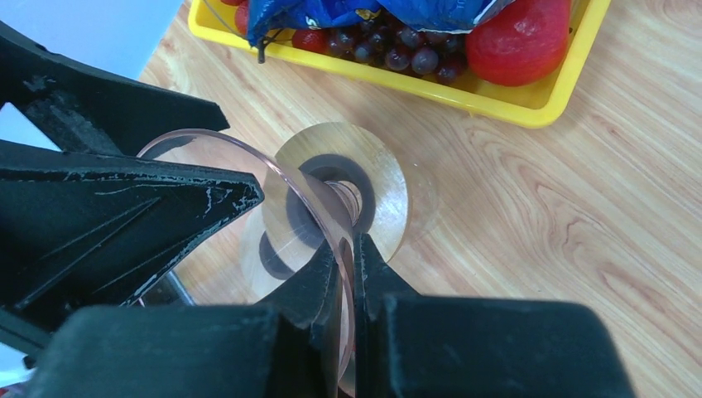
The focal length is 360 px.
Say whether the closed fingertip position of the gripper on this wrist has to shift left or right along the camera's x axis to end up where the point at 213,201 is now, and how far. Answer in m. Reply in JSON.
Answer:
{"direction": "left", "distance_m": 0.043}

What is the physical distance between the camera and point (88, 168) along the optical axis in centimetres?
10.2

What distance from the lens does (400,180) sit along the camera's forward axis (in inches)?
7.85

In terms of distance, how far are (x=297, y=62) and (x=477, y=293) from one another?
0.266 metres

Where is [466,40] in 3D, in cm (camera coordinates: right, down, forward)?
(9.0, -11.8, 26.6)

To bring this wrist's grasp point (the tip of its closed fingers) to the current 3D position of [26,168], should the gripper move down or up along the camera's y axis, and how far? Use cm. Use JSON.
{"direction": "up", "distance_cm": 2.5}

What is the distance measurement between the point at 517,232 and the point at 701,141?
141mm

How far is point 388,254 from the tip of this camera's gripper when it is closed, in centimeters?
6.1

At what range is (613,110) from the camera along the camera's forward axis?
0.279 metres

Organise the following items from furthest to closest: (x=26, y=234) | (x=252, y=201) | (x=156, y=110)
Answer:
(x=156, y=110) → (x=252, y=201) → (x=26, y=234)

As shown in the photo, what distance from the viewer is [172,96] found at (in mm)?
181

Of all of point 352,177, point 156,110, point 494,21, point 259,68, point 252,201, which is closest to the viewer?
point 252,201

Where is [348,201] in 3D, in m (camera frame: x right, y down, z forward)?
(0.000, 0.002, 0.212)

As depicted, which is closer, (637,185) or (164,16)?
(637,185)

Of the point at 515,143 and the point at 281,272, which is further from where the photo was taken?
the point at 515,143

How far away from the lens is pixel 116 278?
125mm

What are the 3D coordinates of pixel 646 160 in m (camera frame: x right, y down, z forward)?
(0.230, -0.028, 0.270)

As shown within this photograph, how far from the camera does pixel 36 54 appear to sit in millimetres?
149

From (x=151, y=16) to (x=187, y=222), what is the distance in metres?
0.495

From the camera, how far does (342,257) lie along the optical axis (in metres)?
0.110

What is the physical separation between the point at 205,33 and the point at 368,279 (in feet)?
1.203

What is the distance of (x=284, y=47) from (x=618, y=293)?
13.77 inches

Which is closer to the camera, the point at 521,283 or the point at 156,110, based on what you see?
the point at 156,110

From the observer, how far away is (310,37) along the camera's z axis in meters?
0.336

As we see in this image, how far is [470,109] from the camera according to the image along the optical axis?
266mm

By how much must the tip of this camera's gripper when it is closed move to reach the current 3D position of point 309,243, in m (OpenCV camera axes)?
(-0.016, 0.008, 0.054)

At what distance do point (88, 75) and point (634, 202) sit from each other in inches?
14.36
